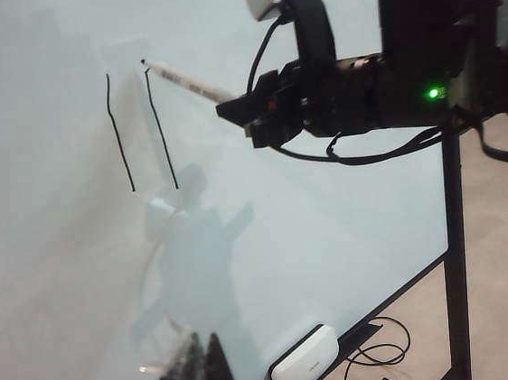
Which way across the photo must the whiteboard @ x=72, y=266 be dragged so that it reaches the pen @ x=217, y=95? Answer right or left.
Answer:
right
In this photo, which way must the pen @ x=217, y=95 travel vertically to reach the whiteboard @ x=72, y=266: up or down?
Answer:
down
